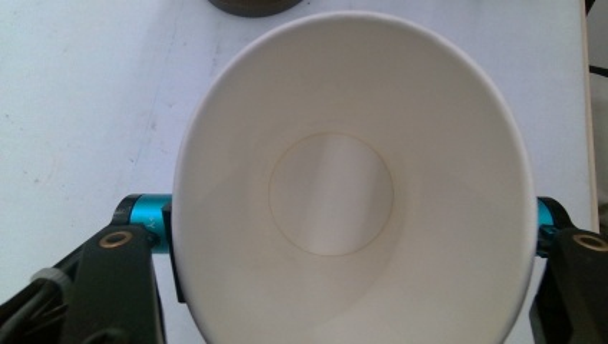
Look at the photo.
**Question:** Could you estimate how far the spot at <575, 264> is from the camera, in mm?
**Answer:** about 62 mm

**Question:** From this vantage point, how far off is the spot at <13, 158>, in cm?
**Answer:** about 22.7 cm

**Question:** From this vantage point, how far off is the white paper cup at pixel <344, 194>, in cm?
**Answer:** about 11.3 cm

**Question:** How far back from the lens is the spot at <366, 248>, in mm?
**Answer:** about 111 mm

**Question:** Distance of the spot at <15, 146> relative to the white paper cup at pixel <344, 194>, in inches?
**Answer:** about 10.2 in

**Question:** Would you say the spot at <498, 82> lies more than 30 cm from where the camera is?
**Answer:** no

